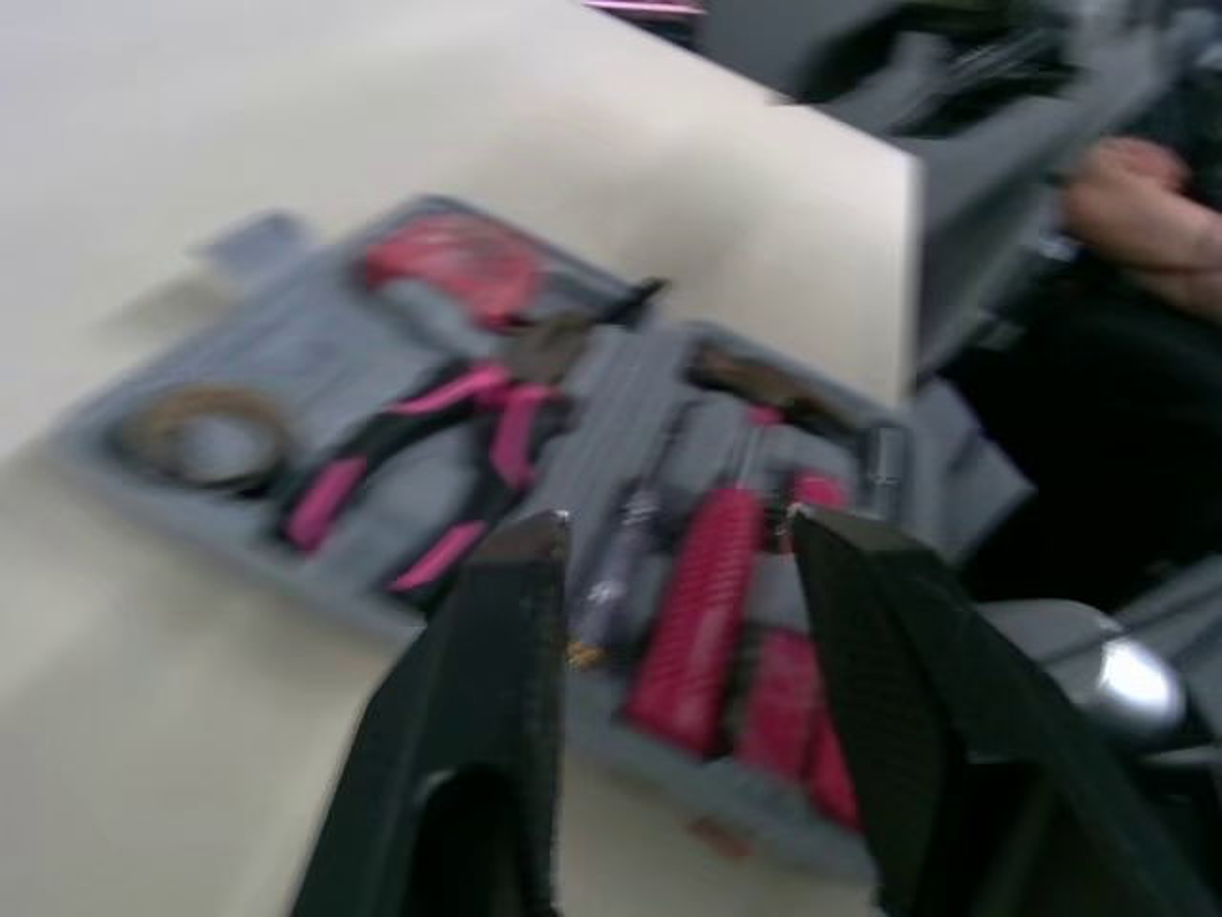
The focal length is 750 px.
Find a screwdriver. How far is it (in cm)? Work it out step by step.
Location: (684, 669)
Endpoints: (675, 570), (748, 586)
Apparent span = √((748 - 675)² + (586 - 570)²) = 75 px
True span ≈ 2.2 cm
Distance from the camera = focal length · true span / apparent span = 750 · 2.2 / 75 = 22.0 cm
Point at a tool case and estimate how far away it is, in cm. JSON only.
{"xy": [325, 348], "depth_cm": 24.4}
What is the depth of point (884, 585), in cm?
7.2
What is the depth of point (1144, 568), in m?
0.884
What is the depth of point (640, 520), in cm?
24.0
